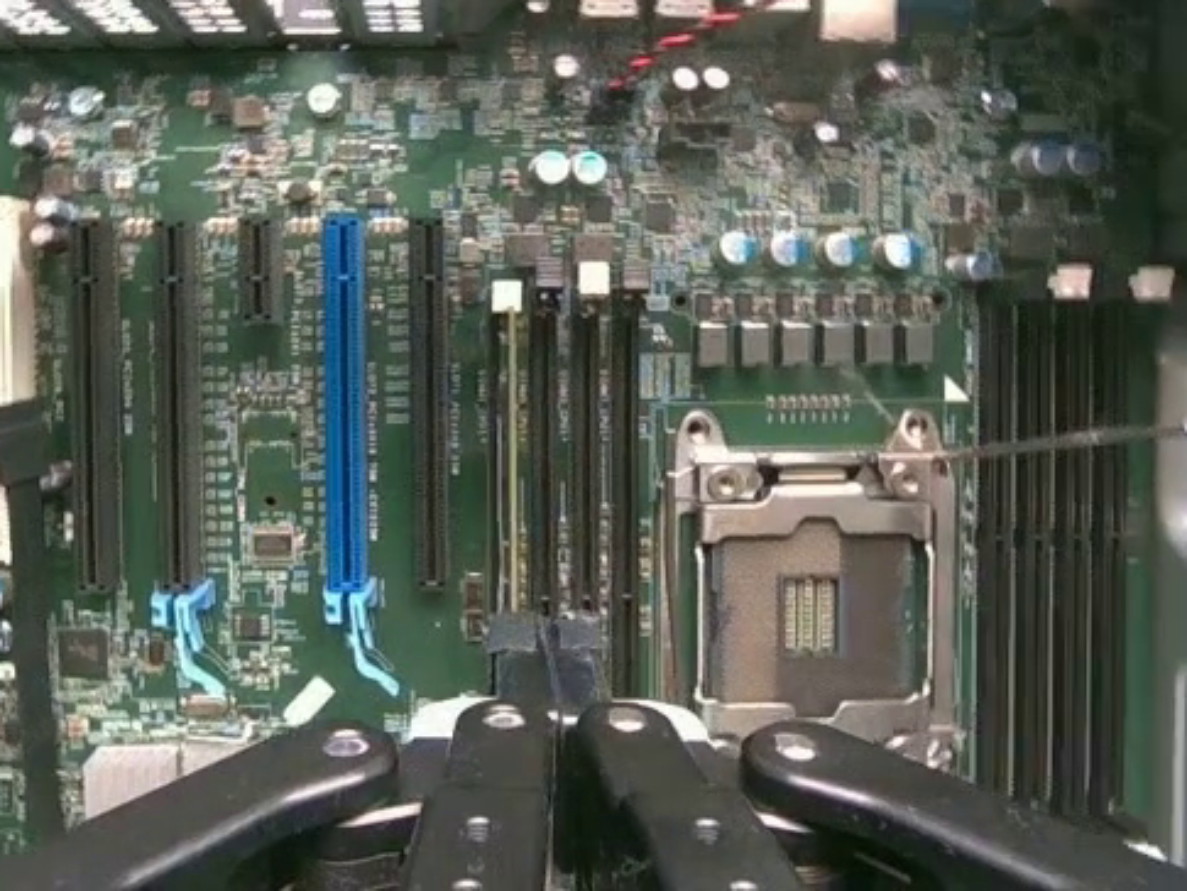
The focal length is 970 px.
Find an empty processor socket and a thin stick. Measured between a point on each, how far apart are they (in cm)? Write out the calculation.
Empty processor socket: at (813, 588), depth ≈ 24.3 cm
Thin stick: at (510, 454), depth ≈ 24.0 cm
Gap in the image plane ≈ 8.5 cm
Depth gap = 24.3 - 24.0 = 0.3 cm
Total distance = sqrt(gap in the image plane^2 + depth gap^2) = sqrt(8.5^2 + 0.3^2) = 8.5 cm
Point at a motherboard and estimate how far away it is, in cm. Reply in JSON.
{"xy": [263, 209], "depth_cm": 23.9}
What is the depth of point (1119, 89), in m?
0.246
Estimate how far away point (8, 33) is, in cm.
22.2
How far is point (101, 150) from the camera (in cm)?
23.8
